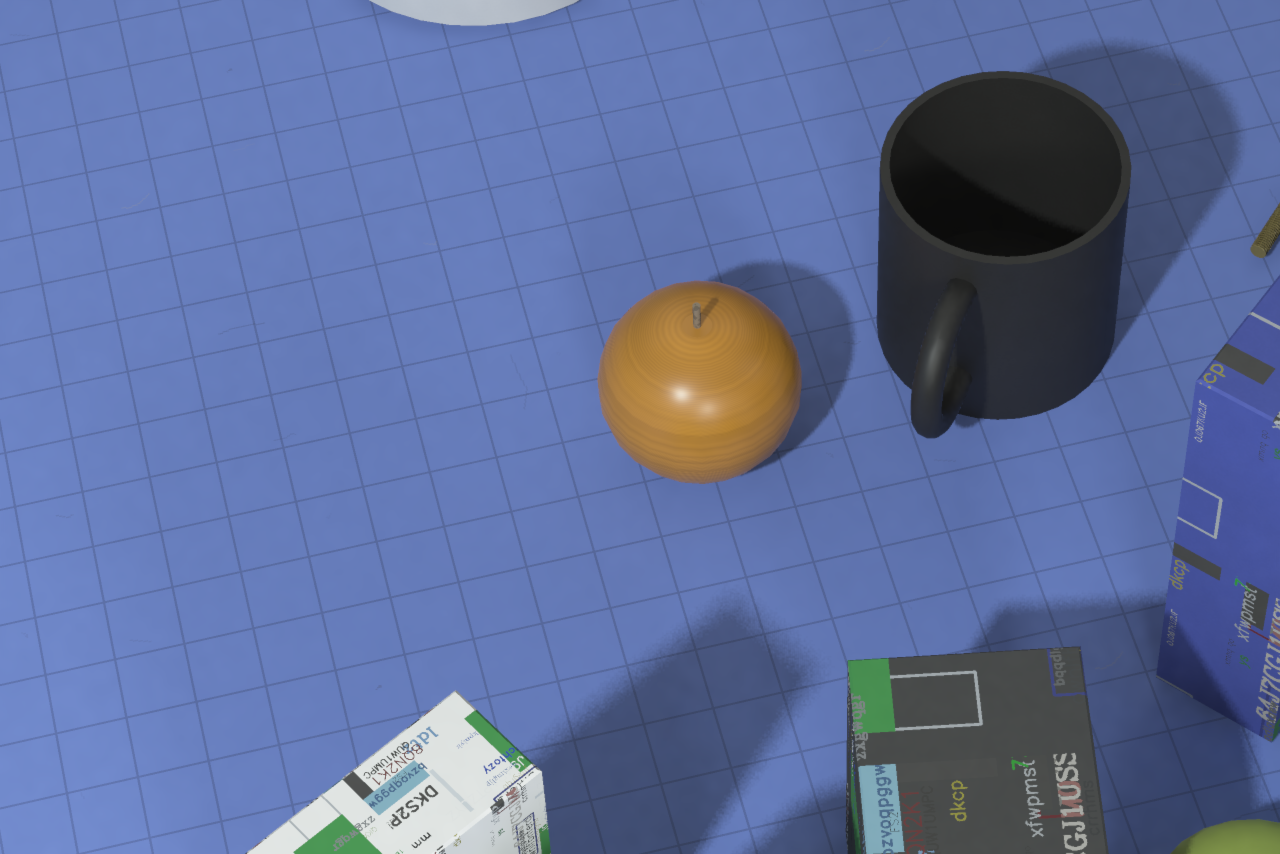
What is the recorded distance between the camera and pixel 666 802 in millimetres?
1171

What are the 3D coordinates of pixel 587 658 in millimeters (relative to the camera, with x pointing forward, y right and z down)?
(1202, -16, 73)

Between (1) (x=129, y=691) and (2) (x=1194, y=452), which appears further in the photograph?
(1) (x=129, y=691)

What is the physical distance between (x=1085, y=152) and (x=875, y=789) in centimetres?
27.3

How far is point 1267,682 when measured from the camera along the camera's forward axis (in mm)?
1151

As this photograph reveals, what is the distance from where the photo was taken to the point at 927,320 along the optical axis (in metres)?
1.22

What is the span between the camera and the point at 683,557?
122.3cm

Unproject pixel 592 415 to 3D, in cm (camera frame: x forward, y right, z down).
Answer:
(125.7, -1.6, -0.4)

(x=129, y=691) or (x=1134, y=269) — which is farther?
(x=1134, y=269)

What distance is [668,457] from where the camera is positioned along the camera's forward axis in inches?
47.51

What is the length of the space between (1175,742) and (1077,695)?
11.5 cm

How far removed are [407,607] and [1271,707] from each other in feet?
0.89

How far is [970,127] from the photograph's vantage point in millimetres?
1246

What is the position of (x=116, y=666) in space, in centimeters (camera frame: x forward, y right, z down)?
(120.7, -16.5, 7.6)

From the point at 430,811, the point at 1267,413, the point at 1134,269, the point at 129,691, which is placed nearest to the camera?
the point at 430,811

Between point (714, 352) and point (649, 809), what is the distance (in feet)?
0.47

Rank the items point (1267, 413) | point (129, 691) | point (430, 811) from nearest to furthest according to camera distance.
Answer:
point (430, 811), point (1267, 413), point (129, 691)

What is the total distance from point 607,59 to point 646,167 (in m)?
0.05

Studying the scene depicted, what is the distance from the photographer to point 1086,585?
1.21 m

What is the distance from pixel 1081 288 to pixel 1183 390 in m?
0.07

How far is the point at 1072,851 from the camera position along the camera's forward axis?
104.3cm

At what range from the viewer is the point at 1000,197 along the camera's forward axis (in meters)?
1.28
